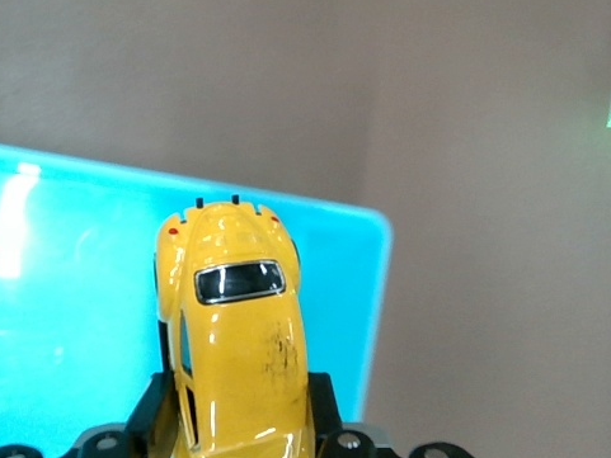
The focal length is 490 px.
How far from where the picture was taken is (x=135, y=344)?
307 millimetres

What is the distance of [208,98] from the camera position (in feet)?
1.034

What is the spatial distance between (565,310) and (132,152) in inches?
14.36

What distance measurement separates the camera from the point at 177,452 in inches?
5.86

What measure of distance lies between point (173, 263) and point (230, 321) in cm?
2.5

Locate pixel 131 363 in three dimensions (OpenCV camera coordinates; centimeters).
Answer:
(-11.0, 8.5, 30.7)

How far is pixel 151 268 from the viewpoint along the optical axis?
30.7 centimetres

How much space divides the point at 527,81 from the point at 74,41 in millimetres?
335

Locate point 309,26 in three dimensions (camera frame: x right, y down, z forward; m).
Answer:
(0.002, -0.140, 0.334)

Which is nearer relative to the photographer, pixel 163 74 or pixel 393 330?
pixel 163 74

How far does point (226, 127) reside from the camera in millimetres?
320

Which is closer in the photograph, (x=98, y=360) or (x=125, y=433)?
(x=125, y=433)

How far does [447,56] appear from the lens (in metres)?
0.371

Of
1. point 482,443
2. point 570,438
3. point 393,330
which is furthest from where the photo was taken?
point 570,438

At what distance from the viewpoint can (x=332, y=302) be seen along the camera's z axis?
0.303 meters

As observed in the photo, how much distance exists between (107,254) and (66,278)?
2.8 cm

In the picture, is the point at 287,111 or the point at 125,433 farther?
the point at 287,111

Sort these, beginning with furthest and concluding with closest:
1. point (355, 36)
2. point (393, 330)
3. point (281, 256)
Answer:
1. point (393, 330)
2. point (355, 36)
3. point (281, 256)

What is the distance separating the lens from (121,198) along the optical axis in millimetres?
299

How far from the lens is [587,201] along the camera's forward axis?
424 mm

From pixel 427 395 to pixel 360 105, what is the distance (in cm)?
22.3

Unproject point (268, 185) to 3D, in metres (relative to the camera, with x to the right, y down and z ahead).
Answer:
(-0.025, -0.029, 0.332)

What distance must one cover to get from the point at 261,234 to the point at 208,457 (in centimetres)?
6.4
